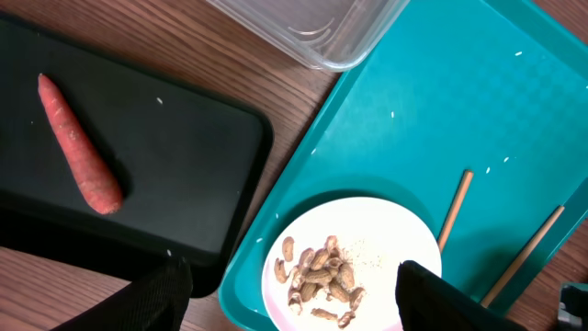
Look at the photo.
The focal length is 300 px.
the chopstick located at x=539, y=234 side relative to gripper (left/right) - Right.
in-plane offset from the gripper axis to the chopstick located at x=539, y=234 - 27.2 cm right, 14.0 cm down.
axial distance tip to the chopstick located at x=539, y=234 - 19.1 cm.
